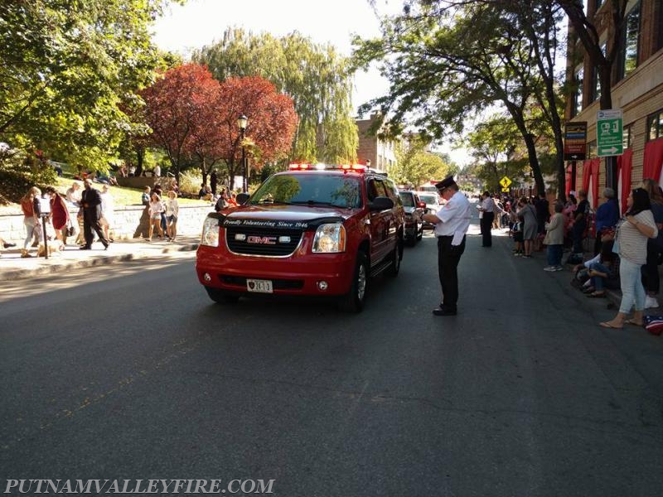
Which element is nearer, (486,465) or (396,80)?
(486,465)

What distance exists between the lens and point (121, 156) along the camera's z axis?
3362 centimetres

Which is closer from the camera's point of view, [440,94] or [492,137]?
[440,94]

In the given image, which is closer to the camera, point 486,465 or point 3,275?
point 486,465

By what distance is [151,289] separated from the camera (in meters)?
8.65

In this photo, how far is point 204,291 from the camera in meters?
8.34

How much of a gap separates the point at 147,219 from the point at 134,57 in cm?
610

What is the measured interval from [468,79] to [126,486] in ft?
68.7

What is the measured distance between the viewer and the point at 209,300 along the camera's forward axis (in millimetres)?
7652

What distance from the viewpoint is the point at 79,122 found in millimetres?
13953

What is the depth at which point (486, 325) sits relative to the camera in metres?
6.59

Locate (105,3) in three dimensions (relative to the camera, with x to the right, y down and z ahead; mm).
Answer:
(-5349, -5800, 12359)

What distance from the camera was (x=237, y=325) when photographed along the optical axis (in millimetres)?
6207

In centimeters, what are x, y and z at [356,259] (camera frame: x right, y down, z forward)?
(33, 14, 675)

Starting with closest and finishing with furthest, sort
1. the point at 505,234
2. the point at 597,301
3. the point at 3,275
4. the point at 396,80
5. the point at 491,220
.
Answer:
1. the point at 597,301
2. the point at 3,275
3. the point at 491,220
4. the point at 396,80
5. the point at 505,234

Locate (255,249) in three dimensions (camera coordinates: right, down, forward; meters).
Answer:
(-0.93, 0.02, 6.41)

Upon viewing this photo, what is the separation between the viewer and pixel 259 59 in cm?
3588

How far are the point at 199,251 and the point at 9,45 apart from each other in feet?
27.6

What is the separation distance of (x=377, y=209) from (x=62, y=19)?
29.2ft

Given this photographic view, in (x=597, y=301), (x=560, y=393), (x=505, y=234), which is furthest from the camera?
(x=505, y=234)

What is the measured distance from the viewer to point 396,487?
9.43 ft

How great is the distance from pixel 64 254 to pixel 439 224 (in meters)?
10.1

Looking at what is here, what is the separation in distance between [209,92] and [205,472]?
28.2 metres
